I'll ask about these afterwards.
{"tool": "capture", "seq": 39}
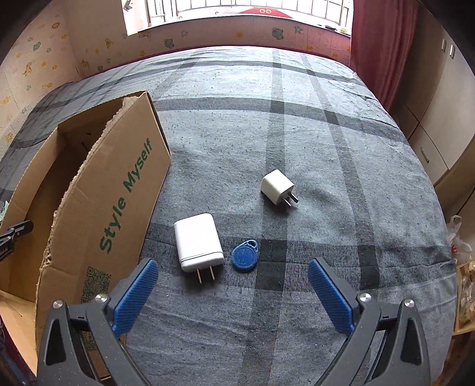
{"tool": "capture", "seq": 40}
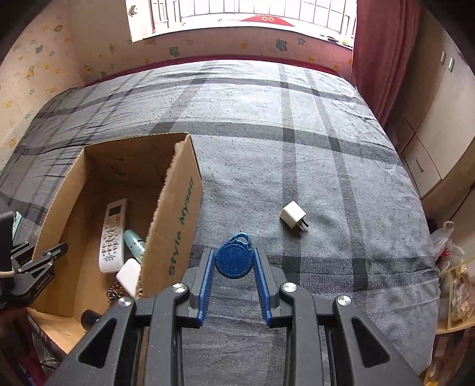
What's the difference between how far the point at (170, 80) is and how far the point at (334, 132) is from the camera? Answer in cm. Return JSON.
{"answer_cm": 17.7}

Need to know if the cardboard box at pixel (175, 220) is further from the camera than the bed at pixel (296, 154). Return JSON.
{"answer": false}

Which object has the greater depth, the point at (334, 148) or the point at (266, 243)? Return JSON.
{"answer": "point at (334, 148)"}

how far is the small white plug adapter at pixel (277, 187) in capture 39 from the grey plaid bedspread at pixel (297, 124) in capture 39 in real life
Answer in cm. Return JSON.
{"answer_cm": 16.5}

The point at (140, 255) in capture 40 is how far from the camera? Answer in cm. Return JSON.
{"answer_cm": 22.2}

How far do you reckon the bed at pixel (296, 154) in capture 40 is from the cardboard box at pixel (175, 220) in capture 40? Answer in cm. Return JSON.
{"answer_cm": 27.6}

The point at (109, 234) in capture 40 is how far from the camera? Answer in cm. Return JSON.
{"answer_cm": 24.1}

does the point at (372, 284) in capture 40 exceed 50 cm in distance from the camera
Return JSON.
{"answer": false}

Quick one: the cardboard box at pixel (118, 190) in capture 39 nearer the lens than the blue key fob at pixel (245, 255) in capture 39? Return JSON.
{"answer": true}

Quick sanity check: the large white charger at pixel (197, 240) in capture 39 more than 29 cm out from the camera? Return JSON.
{"answer": false}

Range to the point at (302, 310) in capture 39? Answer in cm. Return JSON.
{"answer_cm": 14.6}

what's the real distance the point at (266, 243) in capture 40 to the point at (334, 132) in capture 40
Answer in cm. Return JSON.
{"answer_cm": 34.9}

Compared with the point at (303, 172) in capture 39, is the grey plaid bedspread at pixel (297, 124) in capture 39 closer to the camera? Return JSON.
{"answer": false}

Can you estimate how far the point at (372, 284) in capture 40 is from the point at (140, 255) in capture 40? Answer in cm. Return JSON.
{"answer_cm": 35.0}

